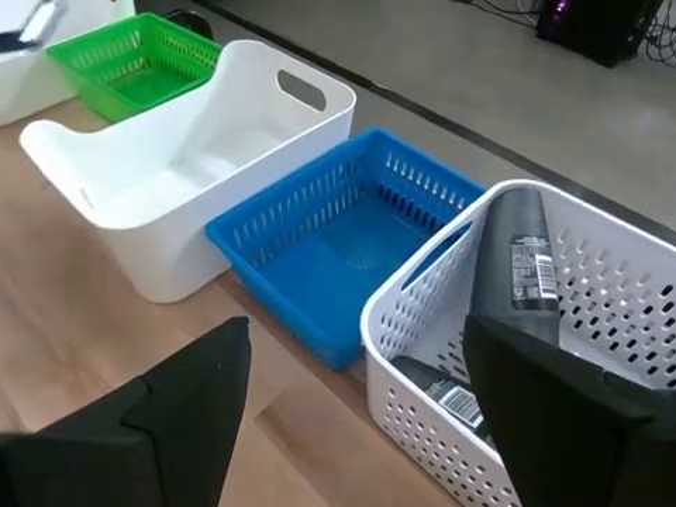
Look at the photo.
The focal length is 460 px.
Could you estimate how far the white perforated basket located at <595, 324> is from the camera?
0.264 m from the camera.
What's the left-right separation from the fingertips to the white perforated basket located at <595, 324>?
For the white perforated basket located at <595, 324>: 0.148 m to the right.
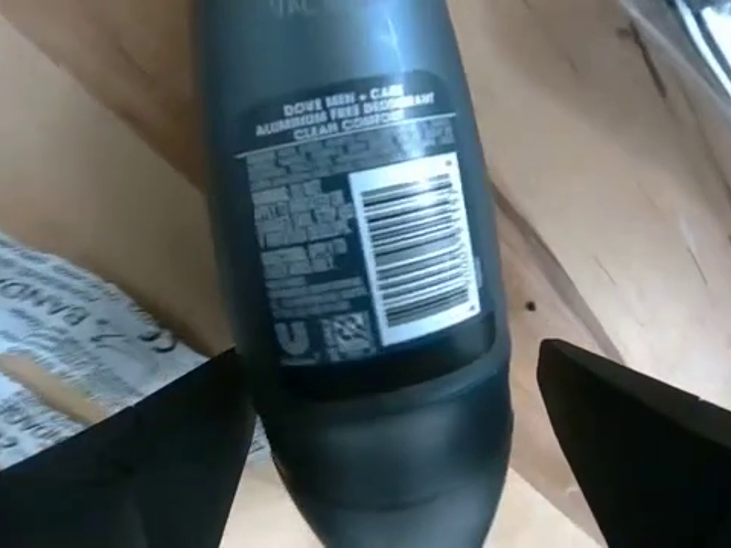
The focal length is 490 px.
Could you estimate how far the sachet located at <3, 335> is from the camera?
0.100 m from the camera.
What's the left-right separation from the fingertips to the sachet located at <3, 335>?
For the sachet located at <3, 335>: 0.084 m to the left.
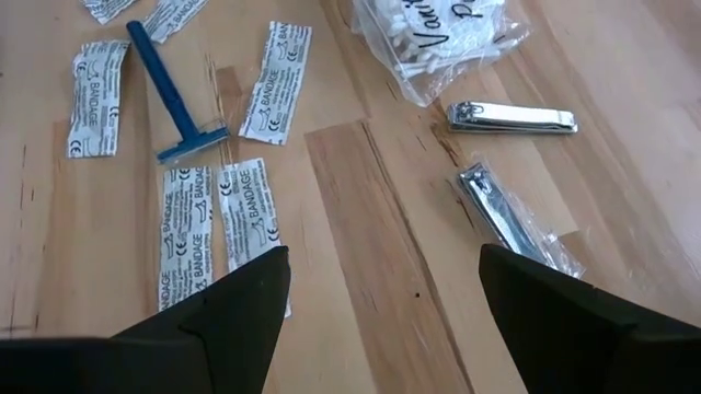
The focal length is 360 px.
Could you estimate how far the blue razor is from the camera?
0.205 m from the camera.
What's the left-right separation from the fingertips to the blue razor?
For the blue razor: 0.120 m to the left.
